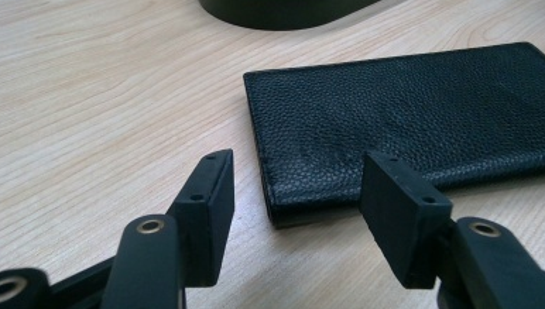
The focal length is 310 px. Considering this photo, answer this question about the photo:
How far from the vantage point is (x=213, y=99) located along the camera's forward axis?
0.192 m

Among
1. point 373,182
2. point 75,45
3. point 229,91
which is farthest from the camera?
point 75,45

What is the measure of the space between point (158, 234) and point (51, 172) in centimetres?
12.8

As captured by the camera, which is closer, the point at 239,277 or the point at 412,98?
the point at 239,277

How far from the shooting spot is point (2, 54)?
220 mm

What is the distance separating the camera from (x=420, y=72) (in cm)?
18.4

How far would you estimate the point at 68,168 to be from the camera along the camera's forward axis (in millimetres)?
157

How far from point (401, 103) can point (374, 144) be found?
3.6 centimetres

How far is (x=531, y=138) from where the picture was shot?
15.1 centimetres

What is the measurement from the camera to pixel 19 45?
0.227 metres

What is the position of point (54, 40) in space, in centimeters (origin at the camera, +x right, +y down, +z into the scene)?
(-16.7, -8.8, 23.2)

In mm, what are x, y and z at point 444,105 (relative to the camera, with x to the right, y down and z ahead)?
(93, -27, 167)

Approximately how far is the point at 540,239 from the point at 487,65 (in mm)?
107

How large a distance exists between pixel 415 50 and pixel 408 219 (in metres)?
0.197

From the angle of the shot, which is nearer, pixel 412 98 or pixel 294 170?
pixel 294 170

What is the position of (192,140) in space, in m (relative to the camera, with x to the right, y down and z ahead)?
(-0.044, -0.008, 0.170)

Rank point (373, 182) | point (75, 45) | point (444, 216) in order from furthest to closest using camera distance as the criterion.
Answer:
point (75, 45) > point (373, 182) > point (444, 216)

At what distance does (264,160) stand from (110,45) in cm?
16.7

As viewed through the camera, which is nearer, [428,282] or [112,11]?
[428,282]

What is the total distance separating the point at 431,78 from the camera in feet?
0.593

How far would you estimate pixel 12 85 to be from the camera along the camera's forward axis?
19.8 cm

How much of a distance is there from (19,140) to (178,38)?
4.94 inches

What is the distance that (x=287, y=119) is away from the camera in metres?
0.160
